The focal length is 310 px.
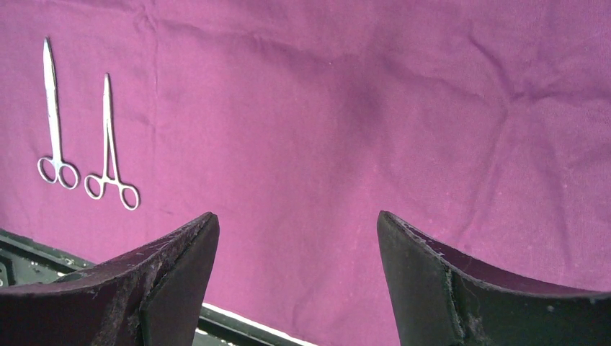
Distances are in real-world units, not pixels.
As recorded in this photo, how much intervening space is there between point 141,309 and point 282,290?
0.261 meters

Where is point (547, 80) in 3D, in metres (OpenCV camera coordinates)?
(0.167, -0.065, 0.212)

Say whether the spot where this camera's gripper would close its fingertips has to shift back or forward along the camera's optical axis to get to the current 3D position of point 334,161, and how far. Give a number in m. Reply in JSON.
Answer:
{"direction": "forward", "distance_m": 0.119}

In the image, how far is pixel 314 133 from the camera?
265 mm

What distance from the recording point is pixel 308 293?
31.7 cm

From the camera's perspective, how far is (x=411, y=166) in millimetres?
253

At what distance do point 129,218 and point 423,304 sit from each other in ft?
1.127

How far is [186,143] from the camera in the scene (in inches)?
11.72

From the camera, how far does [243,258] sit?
323mm

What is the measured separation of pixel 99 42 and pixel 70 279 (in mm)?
297

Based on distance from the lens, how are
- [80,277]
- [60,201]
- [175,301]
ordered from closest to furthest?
[80,277]
[175,301]
[60,201]

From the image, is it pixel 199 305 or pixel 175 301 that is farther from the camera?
pixel 199 305

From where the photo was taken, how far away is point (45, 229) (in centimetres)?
38.6

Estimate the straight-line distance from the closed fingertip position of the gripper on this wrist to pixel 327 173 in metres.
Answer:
0.128

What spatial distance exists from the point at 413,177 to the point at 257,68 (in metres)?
0.157

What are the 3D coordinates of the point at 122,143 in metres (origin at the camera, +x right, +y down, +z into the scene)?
(-0.188, -0.033, 0.317)

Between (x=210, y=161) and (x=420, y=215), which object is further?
(x=210, y=161)

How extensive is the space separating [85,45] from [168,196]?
16.4cm

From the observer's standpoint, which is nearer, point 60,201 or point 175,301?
point 175,301

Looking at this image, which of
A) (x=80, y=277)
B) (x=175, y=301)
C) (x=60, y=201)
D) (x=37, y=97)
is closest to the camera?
(x=80, y=277)

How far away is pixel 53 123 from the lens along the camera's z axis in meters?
0.330

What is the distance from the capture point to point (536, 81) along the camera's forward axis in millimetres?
214

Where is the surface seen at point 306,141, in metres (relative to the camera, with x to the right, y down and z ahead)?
(0.001, -0.029, 0.268)

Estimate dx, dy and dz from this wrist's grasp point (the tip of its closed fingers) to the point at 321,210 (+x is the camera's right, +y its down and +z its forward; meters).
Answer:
(0.018, 0.011, 0.136)

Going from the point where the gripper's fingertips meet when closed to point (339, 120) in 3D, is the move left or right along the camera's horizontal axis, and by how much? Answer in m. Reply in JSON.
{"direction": "right", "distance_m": 0.032}

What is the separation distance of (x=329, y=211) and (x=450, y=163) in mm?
109

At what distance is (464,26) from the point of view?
0.215m
